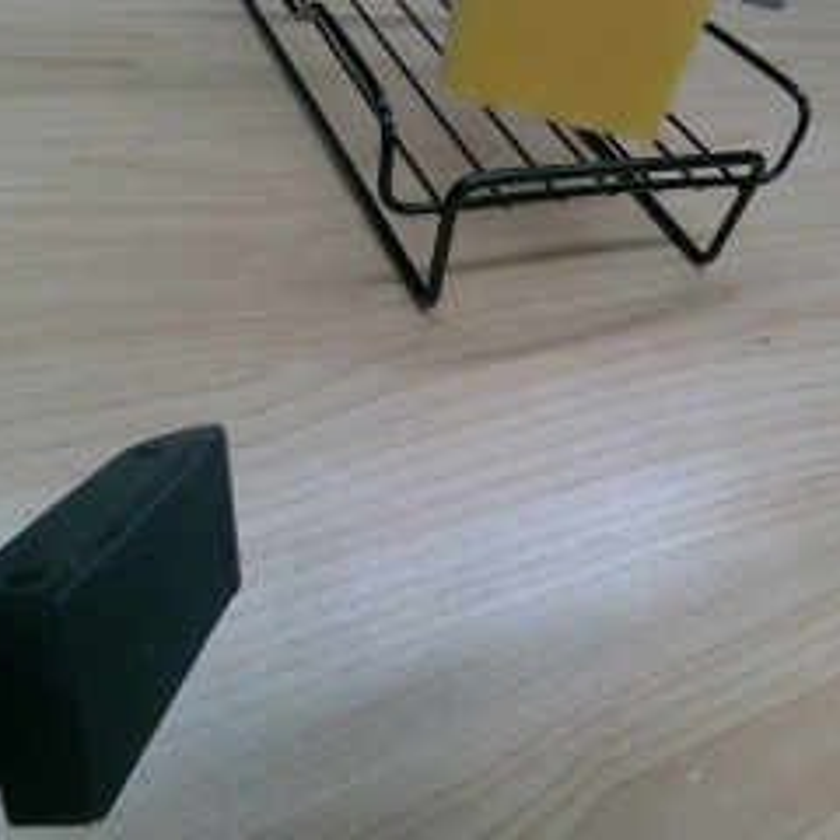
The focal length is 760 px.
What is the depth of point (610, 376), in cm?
22.0
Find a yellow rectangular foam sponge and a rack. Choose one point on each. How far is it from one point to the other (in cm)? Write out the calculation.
Yellow rectangular foam sponge: pixel (575, 61), depth ≈ 21.8 cm
Rack: pixel (586, 166), depth ≈ 19.9 cm
Difference in the image plane ≈ 3.7 cm
Depth difference = 21.8 − 19.9 = 1.9 cm
Total distance = √(difference in the image plane² + depth difference²) = √(3.7² + 1.9²) = 4.2 cm
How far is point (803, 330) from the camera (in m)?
0.26
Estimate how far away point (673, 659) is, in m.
0.17
